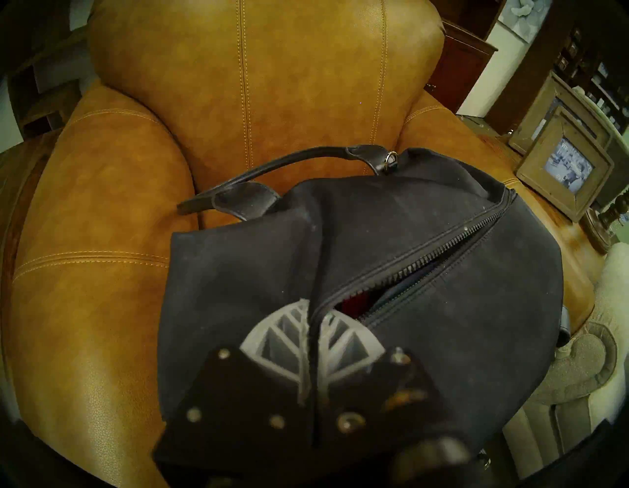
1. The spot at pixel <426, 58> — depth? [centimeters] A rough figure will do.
51 cm.
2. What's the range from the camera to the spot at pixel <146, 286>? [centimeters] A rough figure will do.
23 cm.
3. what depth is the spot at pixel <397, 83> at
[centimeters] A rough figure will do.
49 cm.
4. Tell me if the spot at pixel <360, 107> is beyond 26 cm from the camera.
Yes.
